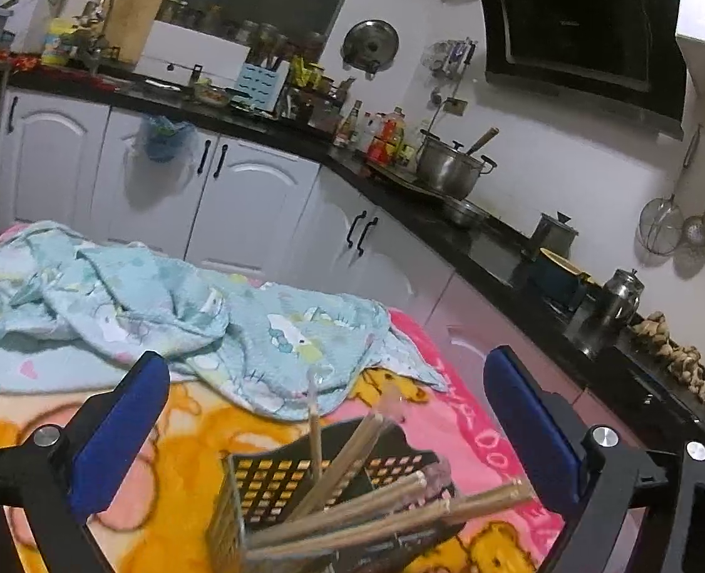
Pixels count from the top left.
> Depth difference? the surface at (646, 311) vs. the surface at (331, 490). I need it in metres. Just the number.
0.644
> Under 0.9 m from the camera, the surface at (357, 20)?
No
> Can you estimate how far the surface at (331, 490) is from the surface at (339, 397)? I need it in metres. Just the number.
0.272
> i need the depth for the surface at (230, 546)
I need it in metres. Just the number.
0.196
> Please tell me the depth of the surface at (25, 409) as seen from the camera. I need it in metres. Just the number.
0.256
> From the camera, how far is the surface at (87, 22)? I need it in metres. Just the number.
0.922
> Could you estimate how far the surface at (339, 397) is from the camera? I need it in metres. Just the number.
0.496
